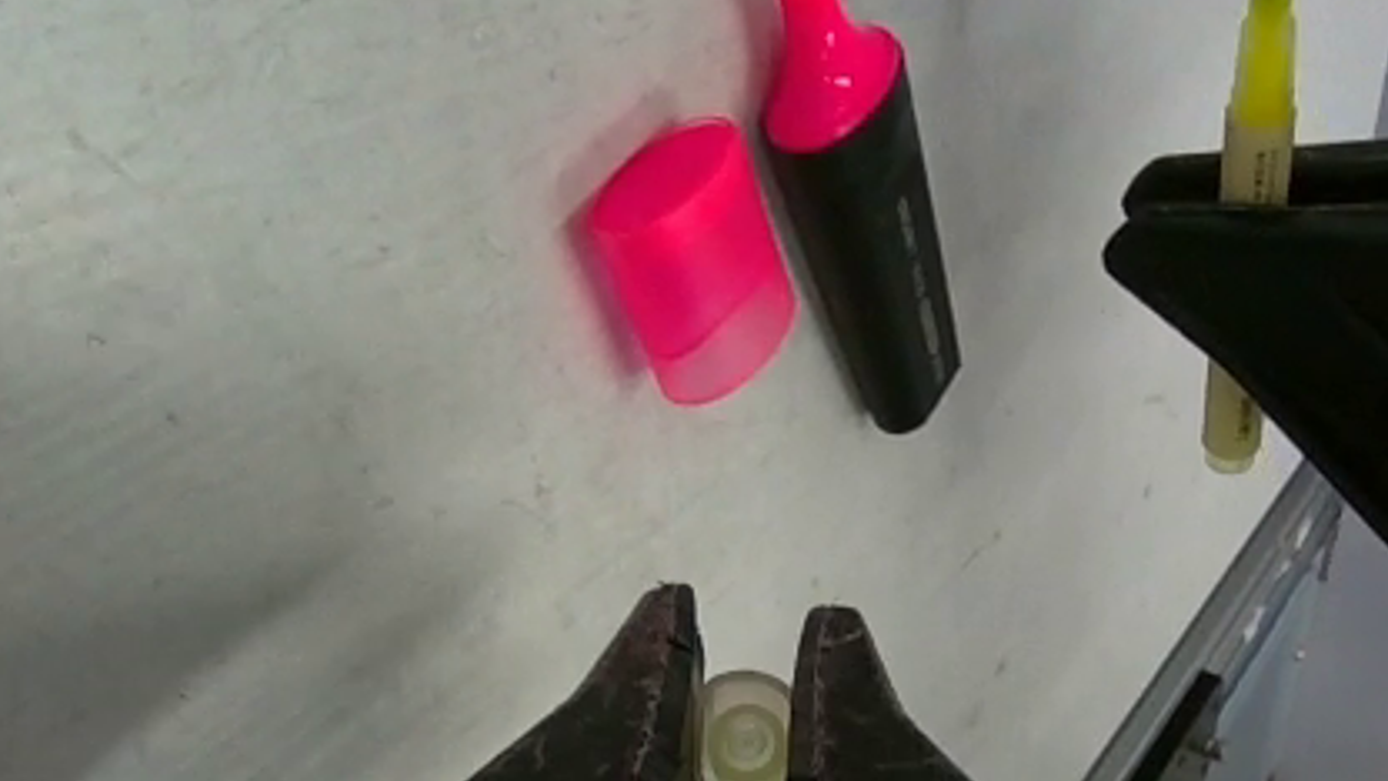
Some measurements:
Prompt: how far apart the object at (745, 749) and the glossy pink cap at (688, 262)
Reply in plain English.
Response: The segment joining the object at (745, 749) and the glossy pink cap at (688, 262) has a length of 0.069 meters.

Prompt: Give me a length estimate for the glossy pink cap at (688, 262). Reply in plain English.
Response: The span of the glossy pink cap at (688, 262) along its longest direction is 0.034 meters.

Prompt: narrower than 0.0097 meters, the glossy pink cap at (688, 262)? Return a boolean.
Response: False

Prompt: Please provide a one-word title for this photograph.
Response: Stationery

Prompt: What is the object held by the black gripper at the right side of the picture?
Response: It is a slender, pen-like object with a pale barrel and a bright yellow upper part.

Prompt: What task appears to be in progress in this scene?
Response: Grippers appear to be handling pens or markers above a pale work surface.

